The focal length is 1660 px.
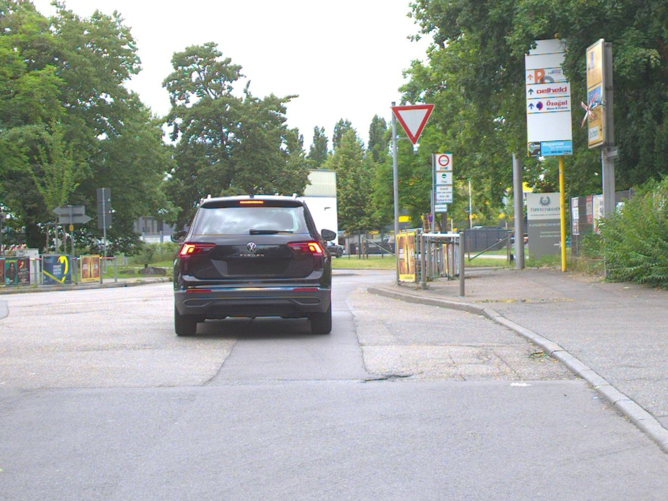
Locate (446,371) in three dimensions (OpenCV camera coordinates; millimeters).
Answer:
(997, 1063, 14698)

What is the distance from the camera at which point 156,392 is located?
13.5 m

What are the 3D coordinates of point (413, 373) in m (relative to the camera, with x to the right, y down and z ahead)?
(0.70, 1.08, 14.64)

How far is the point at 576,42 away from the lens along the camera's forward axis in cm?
3587

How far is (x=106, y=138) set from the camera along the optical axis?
237 feet

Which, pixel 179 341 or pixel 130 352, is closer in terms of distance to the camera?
pixel 130 352

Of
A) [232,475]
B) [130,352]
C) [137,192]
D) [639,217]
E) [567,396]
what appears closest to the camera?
[232,475]

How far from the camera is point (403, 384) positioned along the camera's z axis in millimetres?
13728

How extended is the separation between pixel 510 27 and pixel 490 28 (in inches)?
100

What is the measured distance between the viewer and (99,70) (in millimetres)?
71341

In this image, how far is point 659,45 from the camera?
31748mm

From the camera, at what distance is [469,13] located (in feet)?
127

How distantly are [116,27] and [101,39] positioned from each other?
0.89m

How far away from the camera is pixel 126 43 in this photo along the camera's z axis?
74.1 metres

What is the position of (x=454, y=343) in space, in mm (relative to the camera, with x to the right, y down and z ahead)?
(1290, 995, 17767)

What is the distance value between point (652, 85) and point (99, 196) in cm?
3980

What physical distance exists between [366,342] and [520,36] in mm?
17384

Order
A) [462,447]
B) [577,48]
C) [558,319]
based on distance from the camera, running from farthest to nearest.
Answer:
[577,48], [558,319], [462,447]

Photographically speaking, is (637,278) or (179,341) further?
(637,278)

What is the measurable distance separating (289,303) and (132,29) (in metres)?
59.1

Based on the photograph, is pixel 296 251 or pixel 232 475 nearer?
pixel 232 475

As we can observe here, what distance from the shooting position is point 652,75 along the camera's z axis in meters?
37.1

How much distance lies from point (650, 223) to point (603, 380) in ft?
40.9
